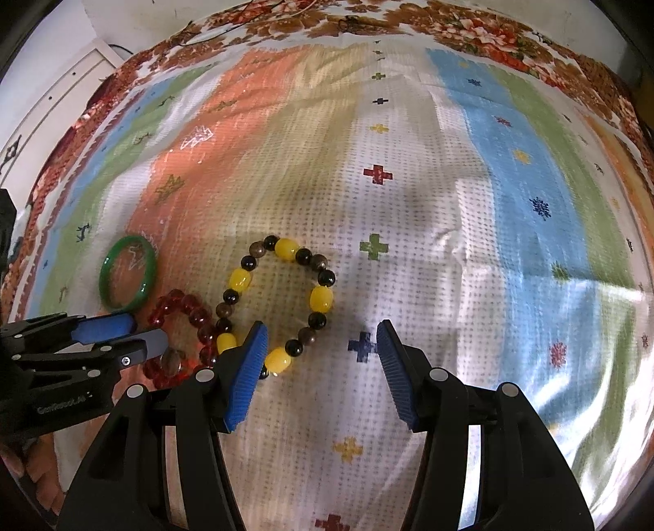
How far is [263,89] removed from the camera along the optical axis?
24.4 centimetres

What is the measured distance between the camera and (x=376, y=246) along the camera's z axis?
143mm

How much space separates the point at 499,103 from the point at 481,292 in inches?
10.40

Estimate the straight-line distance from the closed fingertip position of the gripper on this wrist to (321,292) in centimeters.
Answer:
2.4

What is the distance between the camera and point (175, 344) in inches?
5.47

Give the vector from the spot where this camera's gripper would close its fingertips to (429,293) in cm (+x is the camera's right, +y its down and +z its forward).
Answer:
(5.6, -2.2, 0.2)

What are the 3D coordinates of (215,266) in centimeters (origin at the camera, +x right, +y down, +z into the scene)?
(-7.3, -0.1, 15.4)

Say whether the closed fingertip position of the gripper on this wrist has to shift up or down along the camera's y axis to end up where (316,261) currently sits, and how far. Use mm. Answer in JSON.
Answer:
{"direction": "up", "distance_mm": 40}

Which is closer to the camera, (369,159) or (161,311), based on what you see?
(161,311)

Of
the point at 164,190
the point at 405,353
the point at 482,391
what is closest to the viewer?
the point at 482,391

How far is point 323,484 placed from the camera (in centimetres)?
9.9

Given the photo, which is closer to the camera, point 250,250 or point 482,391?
point 482,391

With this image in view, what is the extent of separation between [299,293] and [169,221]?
13.5 cm

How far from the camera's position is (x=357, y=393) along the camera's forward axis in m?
0.117

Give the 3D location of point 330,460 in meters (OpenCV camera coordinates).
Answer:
(0.002, 0.101, 0.104)

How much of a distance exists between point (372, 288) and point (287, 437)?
95mm

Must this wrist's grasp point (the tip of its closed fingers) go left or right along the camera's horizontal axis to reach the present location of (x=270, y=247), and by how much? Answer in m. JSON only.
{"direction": "left", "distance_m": 0.035}

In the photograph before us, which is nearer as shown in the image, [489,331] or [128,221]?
[489,331]

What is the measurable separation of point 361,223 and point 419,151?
0.082 metres

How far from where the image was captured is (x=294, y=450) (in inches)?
4.26

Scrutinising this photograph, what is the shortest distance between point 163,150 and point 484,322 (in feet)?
1.111

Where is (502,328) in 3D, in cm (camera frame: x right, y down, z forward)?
(10.3, 3.6, 11.8)

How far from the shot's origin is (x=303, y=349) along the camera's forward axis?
129 millimetres

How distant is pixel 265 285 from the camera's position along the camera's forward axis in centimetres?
14.5

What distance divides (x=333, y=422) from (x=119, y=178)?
0.332m

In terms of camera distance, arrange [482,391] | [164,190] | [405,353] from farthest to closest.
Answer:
[164,190]
[405,353]
[482,391]

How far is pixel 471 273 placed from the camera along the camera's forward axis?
0.428 ft
